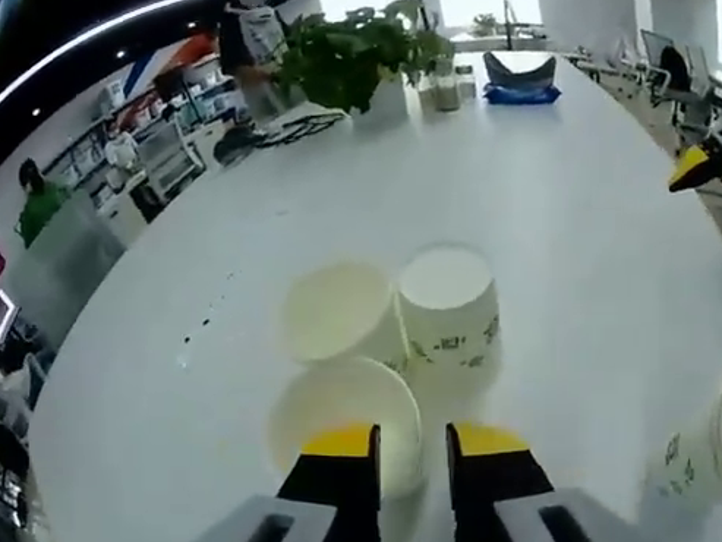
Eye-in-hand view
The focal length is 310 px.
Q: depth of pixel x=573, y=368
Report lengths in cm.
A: 16.9 cm
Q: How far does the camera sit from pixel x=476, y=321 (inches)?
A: 5.9 in
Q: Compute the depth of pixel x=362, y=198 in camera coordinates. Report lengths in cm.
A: 41.2 cm
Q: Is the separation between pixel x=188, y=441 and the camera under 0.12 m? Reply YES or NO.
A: NO
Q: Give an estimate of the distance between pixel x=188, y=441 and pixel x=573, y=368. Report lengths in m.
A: 0.329 m
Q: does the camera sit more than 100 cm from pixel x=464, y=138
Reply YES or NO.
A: NO
